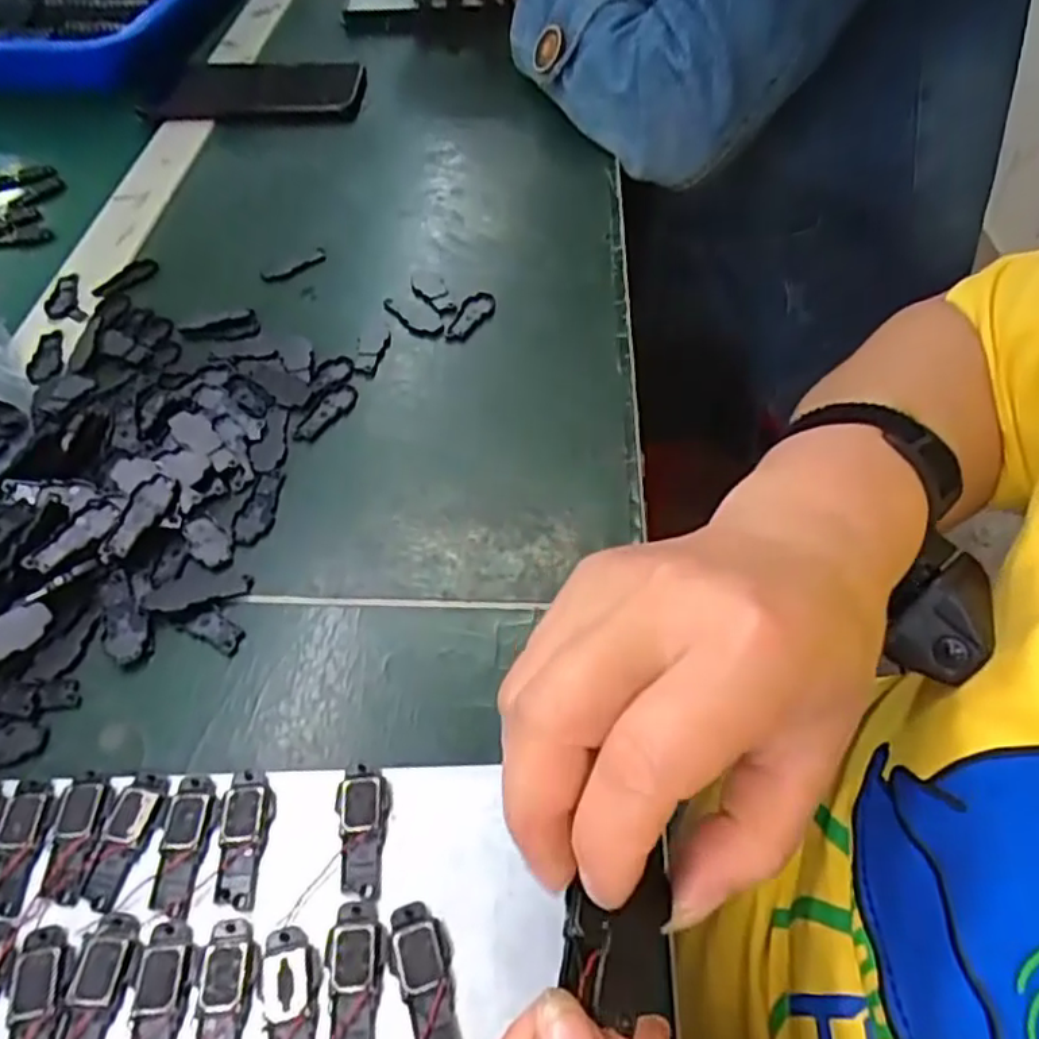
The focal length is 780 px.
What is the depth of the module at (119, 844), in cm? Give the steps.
Opposite edges: (154, 775), (93, 910)
Real span across the line of sight ~ 4.5 cm
Span in the image = sqrt((154 - 93)**2 + (910 - 775)**2) = 148 px
Depth = focal length * real span / span in the image = 780 * 4.5 / 148 = 23.7 cm
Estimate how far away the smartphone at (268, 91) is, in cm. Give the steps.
Opposite edges: (142, 107), (359, 107)
Real span across the line of sight ~ 16.3 cm
Span in the image = 359 - 142 = 217 px
Depth = focal length * real span / span in the image = 780 * 16.3 / 217 = 58.6 cm
